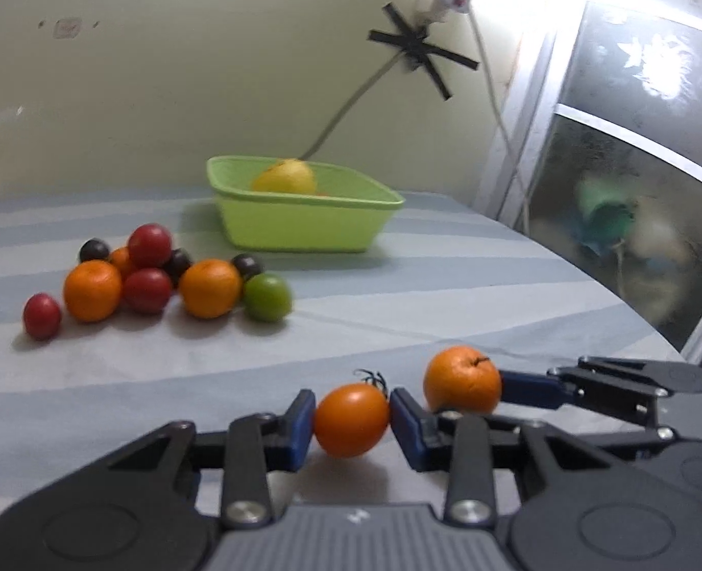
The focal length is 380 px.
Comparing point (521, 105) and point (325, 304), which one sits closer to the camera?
point (325, 304)

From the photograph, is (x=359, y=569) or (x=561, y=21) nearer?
(x=359, y=569)

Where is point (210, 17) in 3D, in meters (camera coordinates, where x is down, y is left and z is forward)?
(-0.338, 0.175, 0.365)

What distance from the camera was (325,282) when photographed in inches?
11.36

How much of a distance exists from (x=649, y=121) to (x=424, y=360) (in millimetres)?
621

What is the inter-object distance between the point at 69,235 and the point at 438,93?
1.910ft

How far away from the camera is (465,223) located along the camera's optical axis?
0.55 m

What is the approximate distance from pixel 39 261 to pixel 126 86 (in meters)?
0.26

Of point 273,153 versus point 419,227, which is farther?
point 273,153

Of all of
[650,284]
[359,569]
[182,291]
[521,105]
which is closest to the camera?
[359,569]

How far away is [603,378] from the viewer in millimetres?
159

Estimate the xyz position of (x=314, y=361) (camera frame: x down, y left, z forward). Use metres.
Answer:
(0.042, 0.020, 0.210)

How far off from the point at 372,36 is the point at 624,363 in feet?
1.74

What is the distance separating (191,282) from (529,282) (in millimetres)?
346

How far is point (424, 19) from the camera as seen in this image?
0.49 m

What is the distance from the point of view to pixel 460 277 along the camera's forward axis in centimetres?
35.5

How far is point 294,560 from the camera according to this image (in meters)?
0.04

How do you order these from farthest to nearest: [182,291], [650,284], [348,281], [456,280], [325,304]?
[650,284] → [456,280] → [348,281] → [325,304] → [182,291]

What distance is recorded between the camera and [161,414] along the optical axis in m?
0.15

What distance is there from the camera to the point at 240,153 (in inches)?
19.28

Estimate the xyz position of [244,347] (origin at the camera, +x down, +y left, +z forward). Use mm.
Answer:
(34, 60, 206)

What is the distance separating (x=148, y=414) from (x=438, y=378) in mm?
138

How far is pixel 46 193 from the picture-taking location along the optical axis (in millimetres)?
364
